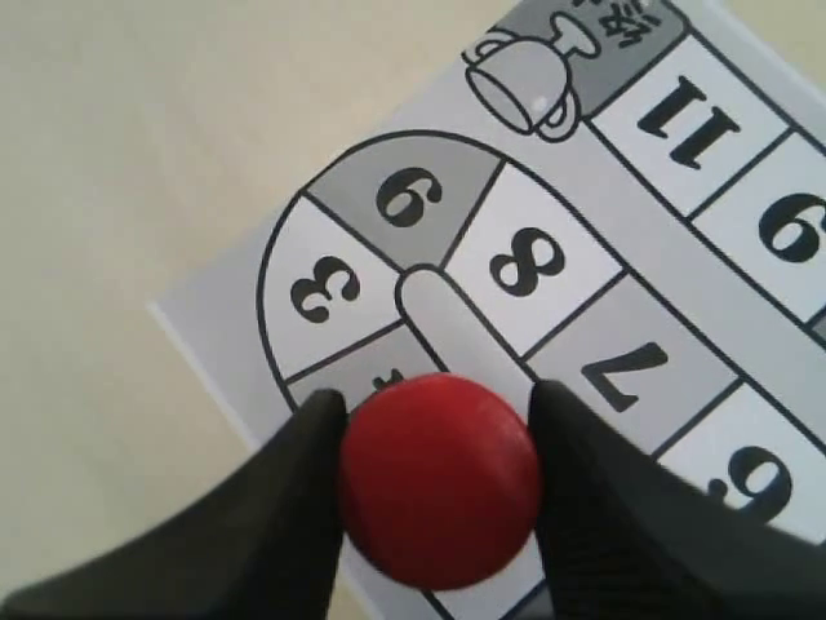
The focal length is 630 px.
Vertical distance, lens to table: 203 mm
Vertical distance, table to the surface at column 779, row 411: 0 mm
